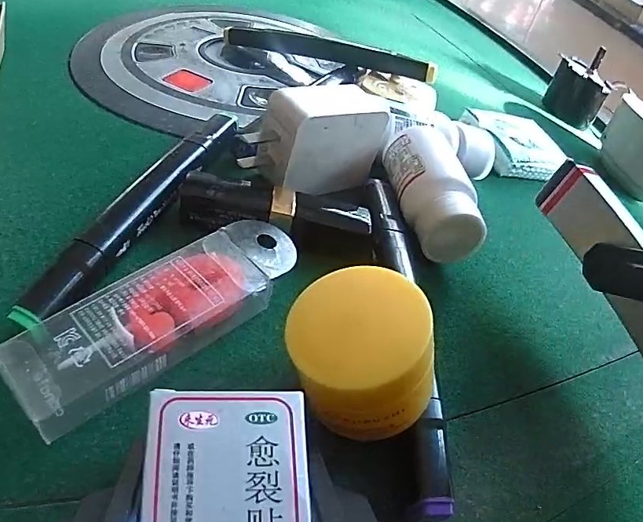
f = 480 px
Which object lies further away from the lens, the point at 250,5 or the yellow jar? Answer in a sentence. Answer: Of the point at 250,5 and the yellow jar, the one sitting further away is the point at 250,5.
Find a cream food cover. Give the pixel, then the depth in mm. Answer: This photo doesn't show any cream food cover.
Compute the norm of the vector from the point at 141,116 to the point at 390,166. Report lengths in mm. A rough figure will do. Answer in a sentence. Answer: The segment joining the point at 141,116 and the point at 390,166 has a length of 137mm.
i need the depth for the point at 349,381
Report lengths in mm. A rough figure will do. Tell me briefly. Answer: The point at 349,381 sits 116mm from the camera.
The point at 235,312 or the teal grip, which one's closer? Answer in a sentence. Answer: I can't answer that: there isn't a teal grip in the photo.
